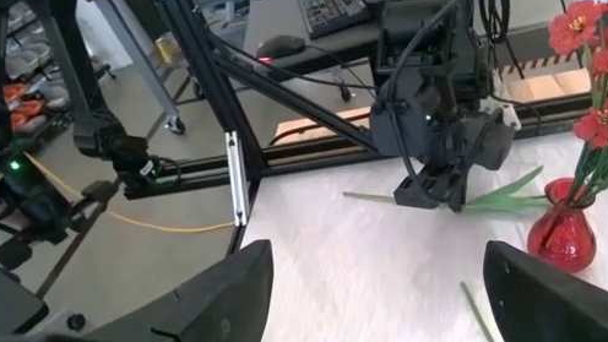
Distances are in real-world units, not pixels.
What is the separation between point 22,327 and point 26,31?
328.4 cm

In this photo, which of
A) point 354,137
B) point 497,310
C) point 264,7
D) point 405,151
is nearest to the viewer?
point 497,310

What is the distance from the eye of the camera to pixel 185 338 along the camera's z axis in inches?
2.35

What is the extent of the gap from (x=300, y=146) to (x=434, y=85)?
384 mm

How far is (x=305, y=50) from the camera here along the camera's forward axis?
3.097ft

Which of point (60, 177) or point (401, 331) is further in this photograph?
point (60, 177)

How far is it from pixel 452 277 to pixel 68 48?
666mm

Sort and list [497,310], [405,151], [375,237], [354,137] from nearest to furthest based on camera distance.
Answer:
[497,310] → [405,151] → [375,237] → [354,137]

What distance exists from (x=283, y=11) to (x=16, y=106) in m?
3.02

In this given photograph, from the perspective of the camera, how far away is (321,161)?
0.69 metres

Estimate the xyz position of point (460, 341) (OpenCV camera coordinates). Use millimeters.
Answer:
(166, 181, 396)

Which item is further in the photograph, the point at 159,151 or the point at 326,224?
the point at 159,151

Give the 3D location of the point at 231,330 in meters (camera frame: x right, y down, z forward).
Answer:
(-0.014, 0.030, 0.075)

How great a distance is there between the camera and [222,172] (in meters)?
0.75

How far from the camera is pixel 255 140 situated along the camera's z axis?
0.68 metres

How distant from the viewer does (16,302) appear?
1.24m

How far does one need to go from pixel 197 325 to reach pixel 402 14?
1.181ft

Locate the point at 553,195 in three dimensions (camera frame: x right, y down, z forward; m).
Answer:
(0.260, 0.025, 0.386)

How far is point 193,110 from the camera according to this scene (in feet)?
10.13

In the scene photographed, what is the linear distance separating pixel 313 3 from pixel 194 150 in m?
1.72

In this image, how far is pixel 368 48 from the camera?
36.72 inches

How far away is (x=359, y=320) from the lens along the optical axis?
0.45 meters

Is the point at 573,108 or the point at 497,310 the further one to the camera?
the point at 573,108
